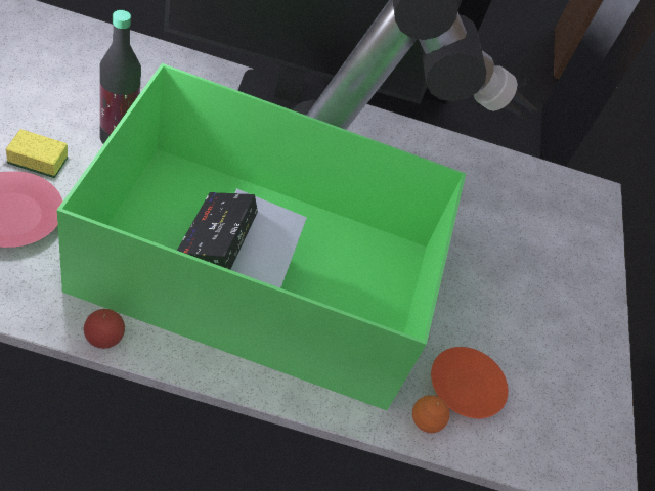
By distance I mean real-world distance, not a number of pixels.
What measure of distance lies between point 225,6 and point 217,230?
57.0 centimetres

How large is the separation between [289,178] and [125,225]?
0.333 meters

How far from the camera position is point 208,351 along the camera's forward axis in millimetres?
1372

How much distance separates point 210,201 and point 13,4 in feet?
2.713

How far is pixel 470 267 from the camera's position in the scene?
162.5cm

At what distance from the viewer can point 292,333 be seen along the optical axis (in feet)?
4.215

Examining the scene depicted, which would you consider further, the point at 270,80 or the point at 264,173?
the point at 270,80

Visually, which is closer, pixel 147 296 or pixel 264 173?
pixel 147 296

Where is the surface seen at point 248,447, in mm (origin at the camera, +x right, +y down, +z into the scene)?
(-212, 541, 2129)

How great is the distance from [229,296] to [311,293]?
10.58 inches

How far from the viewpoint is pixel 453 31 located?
54.06 inches

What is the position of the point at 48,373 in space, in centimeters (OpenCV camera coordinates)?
(-74.9, 34.5, 213.6)

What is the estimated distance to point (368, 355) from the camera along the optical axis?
1270 millimetres

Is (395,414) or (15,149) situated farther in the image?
(15,149)

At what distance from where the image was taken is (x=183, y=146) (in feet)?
5.286

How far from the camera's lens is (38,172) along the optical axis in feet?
5.020

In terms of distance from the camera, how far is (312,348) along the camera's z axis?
1.299 metres

